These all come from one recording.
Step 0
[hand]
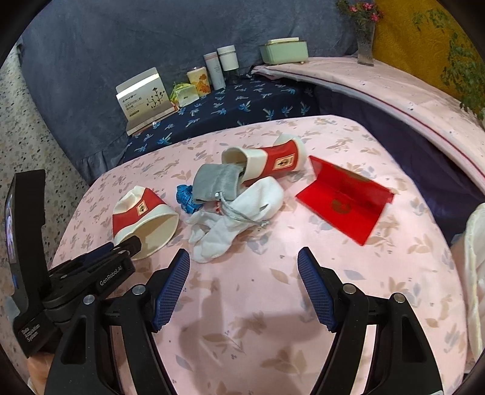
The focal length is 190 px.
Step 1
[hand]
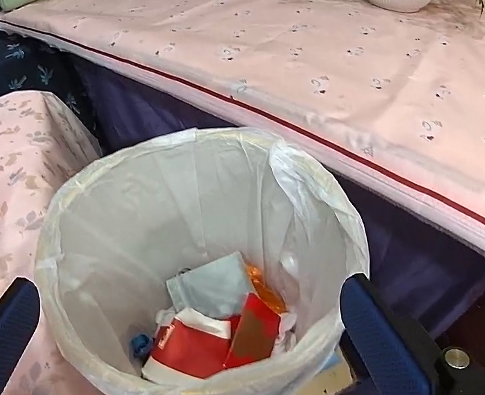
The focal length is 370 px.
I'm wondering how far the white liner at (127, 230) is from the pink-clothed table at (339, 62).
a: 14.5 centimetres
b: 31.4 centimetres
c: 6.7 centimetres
b: 31.4 centimetres
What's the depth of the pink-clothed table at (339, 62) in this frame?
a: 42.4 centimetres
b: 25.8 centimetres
a: 42.4 centimetres
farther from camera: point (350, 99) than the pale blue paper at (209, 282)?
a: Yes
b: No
b: No
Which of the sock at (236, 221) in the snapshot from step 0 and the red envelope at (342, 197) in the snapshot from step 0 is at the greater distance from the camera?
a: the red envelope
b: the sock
a: the red envelope
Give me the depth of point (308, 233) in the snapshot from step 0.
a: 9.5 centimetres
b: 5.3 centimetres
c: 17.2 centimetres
c: 17.2 centimetres
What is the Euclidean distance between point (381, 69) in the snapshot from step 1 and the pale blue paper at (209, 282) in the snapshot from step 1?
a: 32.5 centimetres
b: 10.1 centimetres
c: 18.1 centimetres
a: 32.5 centimetres
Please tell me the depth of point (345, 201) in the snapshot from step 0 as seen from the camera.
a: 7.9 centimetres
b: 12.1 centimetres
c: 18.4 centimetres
c: 18.4 centimetres
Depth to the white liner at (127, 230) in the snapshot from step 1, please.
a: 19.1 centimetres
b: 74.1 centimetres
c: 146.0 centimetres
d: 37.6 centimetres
d: 37.6 centimetres
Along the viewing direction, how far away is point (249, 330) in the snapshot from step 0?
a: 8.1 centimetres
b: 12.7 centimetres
b: 12.7 centimetres
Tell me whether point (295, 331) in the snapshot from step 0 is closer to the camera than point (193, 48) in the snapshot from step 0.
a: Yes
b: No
a: Yes
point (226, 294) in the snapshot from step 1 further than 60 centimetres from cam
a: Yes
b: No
b: No
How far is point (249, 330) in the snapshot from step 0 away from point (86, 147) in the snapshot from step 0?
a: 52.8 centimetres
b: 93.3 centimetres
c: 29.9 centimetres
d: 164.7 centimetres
b: 93.3 centimetres
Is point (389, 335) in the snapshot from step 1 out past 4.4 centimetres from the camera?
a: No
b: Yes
b: Yes
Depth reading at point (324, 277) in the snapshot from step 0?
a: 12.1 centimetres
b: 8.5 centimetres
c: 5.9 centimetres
b: 8.5 centimetres
